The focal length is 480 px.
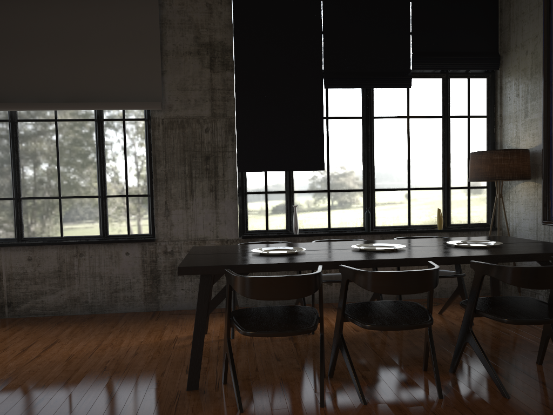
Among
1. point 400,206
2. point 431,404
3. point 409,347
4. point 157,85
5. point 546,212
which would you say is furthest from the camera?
point 400,206

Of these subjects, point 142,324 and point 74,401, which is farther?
point 142,324

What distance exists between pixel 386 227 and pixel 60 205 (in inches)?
180

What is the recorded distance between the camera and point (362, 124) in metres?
6.85

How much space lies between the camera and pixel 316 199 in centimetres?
684

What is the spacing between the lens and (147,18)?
634 cm

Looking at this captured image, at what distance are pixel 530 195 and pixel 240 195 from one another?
12.8 feet

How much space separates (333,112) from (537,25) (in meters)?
2.78

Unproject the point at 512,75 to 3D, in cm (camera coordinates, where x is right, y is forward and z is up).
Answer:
(328, 666, 205)

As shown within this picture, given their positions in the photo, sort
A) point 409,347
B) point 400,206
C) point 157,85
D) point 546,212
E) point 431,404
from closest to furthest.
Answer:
point 431,404 → point 409,347 → point 546,212 → point 157,85 → point 400,206

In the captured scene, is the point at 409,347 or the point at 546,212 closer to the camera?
the point at 409,347

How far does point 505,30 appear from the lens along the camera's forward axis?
6793mm

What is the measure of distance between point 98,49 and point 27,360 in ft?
13.0

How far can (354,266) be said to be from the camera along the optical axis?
3.94 m

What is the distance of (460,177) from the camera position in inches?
277

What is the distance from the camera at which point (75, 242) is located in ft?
21.0

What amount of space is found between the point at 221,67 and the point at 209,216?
2029 mm

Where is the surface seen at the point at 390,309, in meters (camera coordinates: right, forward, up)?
(0.93, 3.91, -0.71)

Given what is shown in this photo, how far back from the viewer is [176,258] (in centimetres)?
659

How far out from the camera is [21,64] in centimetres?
623

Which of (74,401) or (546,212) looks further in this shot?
(546,212)

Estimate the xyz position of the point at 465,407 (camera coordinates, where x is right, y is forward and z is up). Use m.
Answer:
(1.35, 3.42, -1.32)

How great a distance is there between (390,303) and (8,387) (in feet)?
10.8
